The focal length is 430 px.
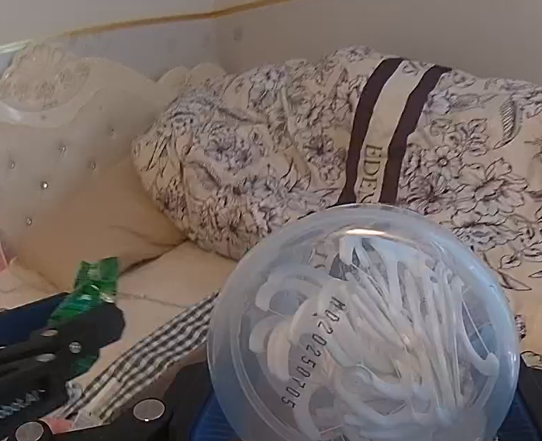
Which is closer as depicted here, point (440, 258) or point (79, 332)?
point (440, 258)

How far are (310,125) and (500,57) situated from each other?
24.59 inches

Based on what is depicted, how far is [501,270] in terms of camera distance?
1.788 ft

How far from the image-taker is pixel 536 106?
0.710 meters

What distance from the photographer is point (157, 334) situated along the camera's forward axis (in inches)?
27.12

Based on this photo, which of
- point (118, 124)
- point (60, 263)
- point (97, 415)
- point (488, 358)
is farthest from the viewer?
point (118, 124)

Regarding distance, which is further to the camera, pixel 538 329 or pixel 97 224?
pixel 97 224

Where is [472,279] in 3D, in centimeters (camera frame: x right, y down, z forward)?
(3.9, 1.2, 7.9)

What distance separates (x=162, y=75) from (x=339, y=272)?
5.509 feet

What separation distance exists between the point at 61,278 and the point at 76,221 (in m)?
0.190

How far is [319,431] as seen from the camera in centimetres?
7.9

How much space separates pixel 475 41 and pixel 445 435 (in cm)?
128.3

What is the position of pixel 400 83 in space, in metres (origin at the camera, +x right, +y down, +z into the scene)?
(0.266, -0.292, 0.861)

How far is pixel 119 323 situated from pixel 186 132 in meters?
0.817

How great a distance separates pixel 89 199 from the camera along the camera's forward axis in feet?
3.463

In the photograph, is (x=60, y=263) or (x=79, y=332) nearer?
(x=79, y=332)

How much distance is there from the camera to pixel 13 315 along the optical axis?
0.196m

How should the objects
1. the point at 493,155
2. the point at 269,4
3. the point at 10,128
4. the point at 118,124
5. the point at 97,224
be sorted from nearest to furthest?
the point at 493,155 → the point at 97,224 → the point at 10,128 → the point at 118,124 → the point at 269,4

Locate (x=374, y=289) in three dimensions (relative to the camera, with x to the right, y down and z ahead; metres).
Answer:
(0.019, 0.013, 0.080)

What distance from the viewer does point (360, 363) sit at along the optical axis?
76 millimetres

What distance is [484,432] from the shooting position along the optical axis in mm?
75

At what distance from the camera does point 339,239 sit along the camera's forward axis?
86mm

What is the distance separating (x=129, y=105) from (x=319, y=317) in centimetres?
147.7
